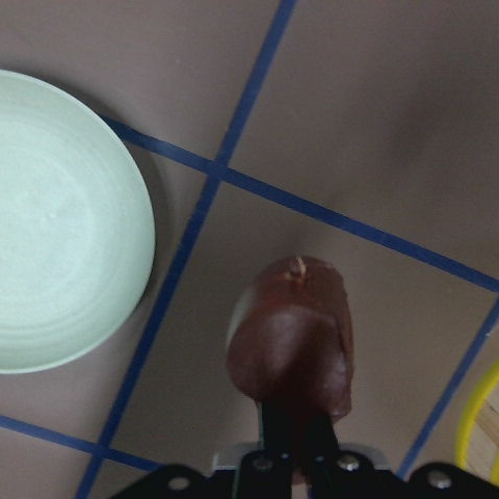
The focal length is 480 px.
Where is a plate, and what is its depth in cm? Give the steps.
Pixel: (36, 236)
Edges: (36, 79), (36, 370)
Apparent span = 370 - 79 = 291 px
Physical span ≈ 19.5 cm
Depth = focal length * physical span / apparent span = 480 * 19.5 / 291 = 32.2 cm
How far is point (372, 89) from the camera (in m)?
0.330
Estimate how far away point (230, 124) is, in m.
0.328
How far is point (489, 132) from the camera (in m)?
0.342
